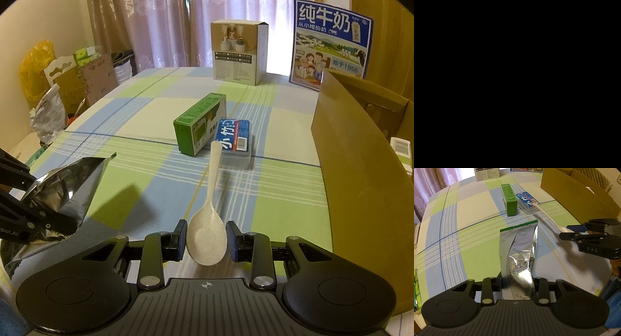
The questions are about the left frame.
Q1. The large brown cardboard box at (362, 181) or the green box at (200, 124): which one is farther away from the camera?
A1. the green box

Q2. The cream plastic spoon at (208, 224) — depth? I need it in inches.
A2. roughly 5.8 in

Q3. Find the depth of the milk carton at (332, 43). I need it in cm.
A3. roughly 33.8 cm

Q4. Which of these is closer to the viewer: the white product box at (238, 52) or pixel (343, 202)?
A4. pixel (343, 202)

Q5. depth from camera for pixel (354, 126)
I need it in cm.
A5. roughly 15.1 cm

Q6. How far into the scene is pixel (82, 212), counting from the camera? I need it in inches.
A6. roughly 6.4 in

